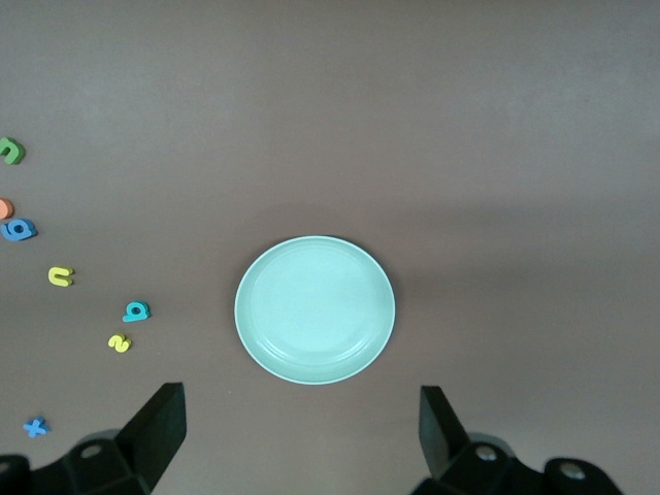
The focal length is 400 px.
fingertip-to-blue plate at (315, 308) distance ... 0.351 m
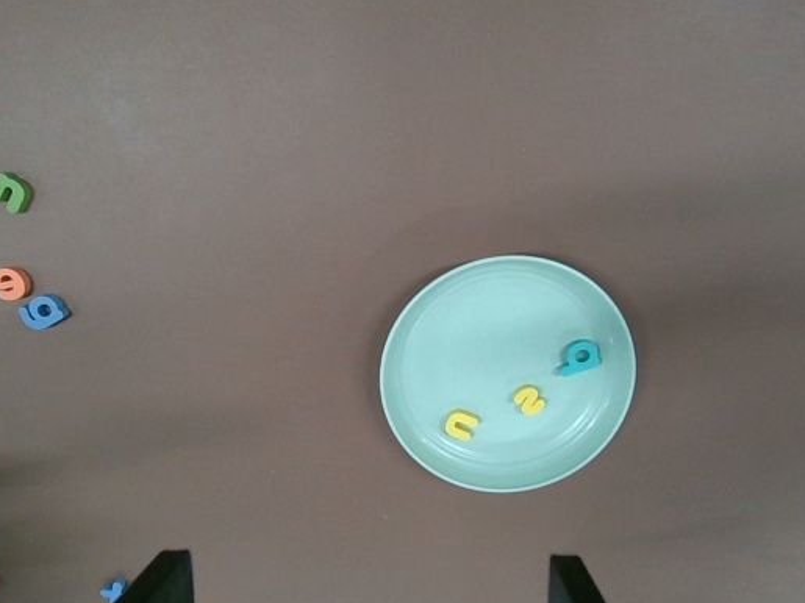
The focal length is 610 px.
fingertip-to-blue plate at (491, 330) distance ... 0.330 m
